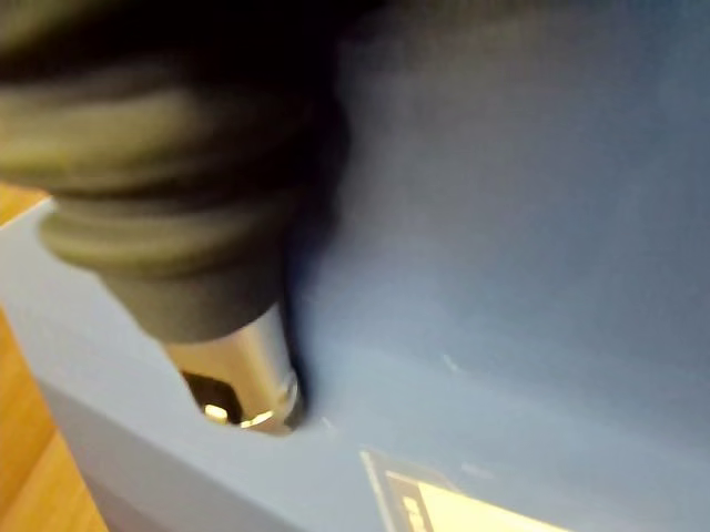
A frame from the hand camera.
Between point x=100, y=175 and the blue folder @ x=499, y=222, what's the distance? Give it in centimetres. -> Point x=100, y=175 and the blue folder @ x=499, y=222 sit about 8.7 centimetres from each other.
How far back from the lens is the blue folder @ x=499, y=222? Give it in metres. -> Relative to the camera, the blue folder @ x=499, y=222 sits at a depth of 0.083 metres.
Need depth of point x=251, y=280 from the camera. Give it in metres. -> The estimated depth of point x=251, y=280 from the camera is 0.077 metres.
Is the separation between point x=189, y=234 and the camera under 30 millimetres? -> no
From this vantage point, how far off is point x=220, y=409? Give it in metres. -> The estimated depth of point x=220, y=409 from the camera is 0.100 metres.
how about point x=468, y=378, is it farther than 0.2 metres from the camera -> no
